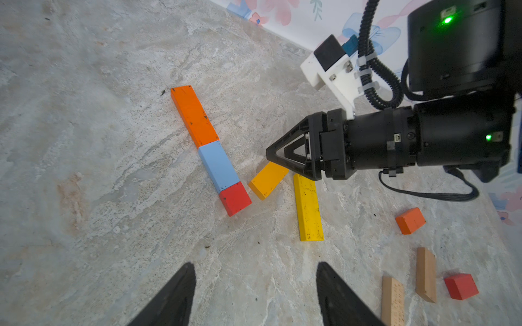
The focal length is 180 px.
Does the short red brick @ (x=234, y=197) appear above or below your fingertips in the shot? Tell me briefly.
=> The short red brick @ (x=234, y=197) appears above the fingertips in the shot.
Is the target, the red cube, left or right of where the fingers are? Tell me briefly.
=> I'd say right.
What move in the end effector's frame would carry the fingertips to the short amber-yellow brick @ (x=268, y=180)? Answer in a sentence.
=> Go 0.015 meters to the right, 0.041 meters down and 0.151 meters forward.
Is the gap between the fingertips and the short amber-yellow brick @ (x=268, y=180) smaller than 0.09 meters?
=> no
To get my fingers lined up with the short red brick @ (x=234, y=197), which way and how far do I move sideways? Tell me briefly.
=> Around 0.027 meters to the left.
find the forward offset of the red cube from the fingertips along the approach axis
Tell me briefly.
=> Close to 0.131 meters.
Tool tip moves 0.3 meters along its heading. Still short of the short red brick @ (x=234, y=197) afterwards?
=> no
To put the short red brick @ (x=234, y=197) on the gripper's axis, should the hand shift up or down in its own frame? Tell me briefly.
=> It's down.
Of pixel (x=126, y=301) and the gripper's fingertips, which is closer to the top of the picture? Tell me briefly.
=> The gripper's fingertips are closer to the top edge than pixel (x=126, y=301).
